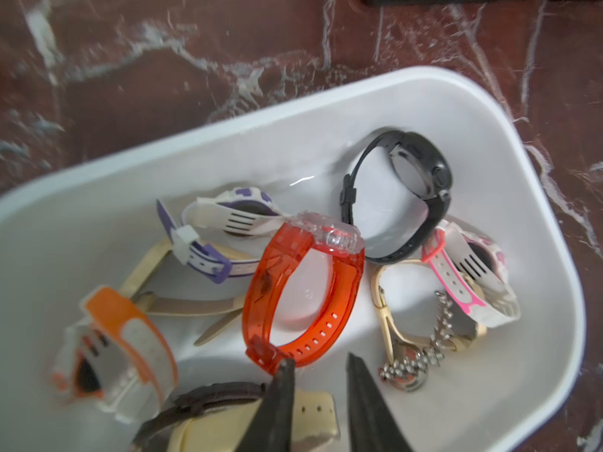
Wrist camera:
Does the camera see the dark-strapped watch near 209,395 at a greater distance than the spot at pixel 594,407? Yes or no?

No

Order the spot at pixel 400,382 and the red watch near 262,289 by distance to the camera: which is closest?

That would be the red watch near 262,289.

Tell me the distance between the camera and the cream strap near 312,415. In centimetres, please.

Around 10.9 cm.

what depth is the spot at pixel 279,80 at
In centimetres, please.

17.9 cm, roughly.

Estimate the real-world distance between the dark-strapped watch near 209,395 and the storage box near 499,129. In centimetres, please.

Straight line: 19.8 cm.

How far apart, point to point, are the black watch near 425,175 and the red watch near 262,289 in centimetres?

That's roughly 10.9 cm.

